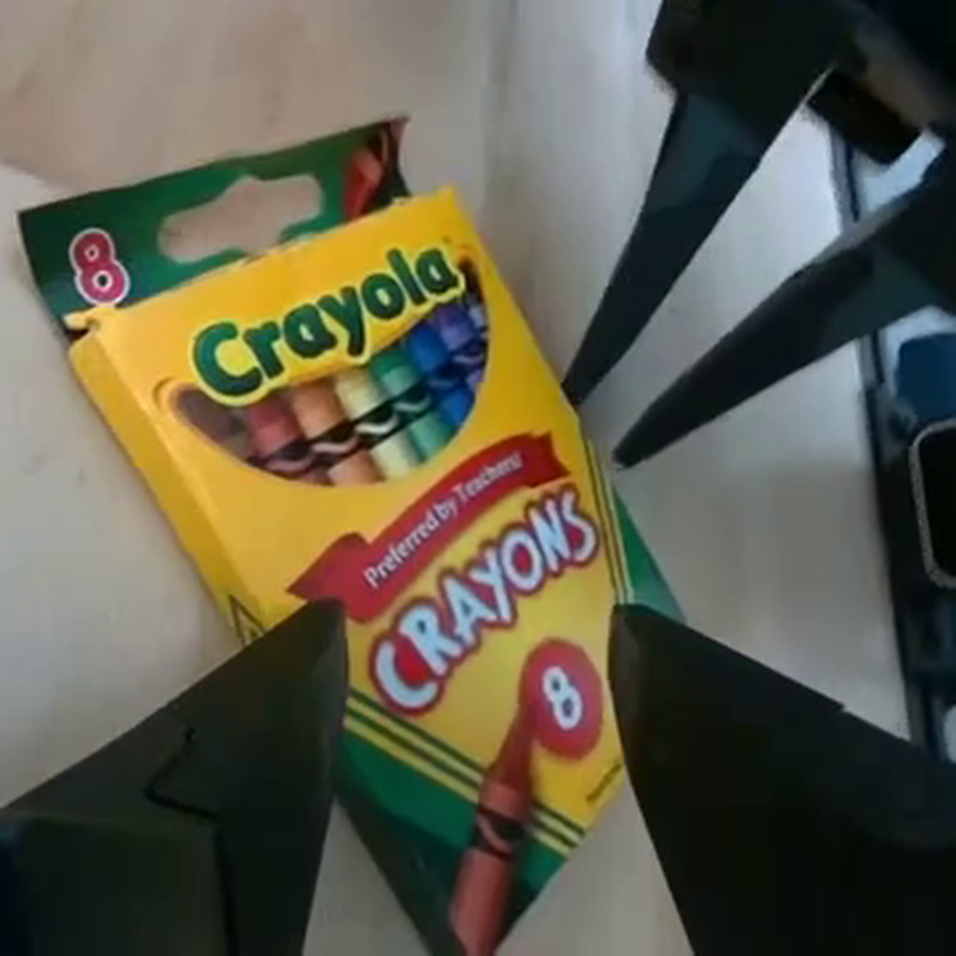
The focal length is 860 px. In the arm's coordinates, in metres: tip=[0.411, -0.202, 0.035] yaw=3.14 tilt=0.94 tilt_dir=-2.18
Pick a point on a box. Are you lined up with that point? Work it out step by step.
Box: pixel (386, 505)
Where the gripper would land if lowered vertically: (411, 652)
Gap right in the image ≈ -0.006 m
Gap up in the image ≈ 0.020 m
Image right, in the arm's axes = (cos(yaw), sin(yaw)) = (cos(3.14), sin(3.14)) = (-1.000, 0.002)
Image up, in the arm's axes = (-sin(yaw), cos(yaw)) = (-0.002, -1.000)
Move = gap right × image right + gap up × image up = -0.006 × (-1.000, 0.002) + 0.020 × (-0.002, -1.000) = (0.006, -0.020) m
Target = tip + move = (0.411, -0.202) + (0.006, -0.020) = (0.417, -0.222) m
Distance to move = √(0.006² + (-0.020)²) = 0.021 m
Lined up (within 0.02 m)? 0.021 ≥ 0.02, so no
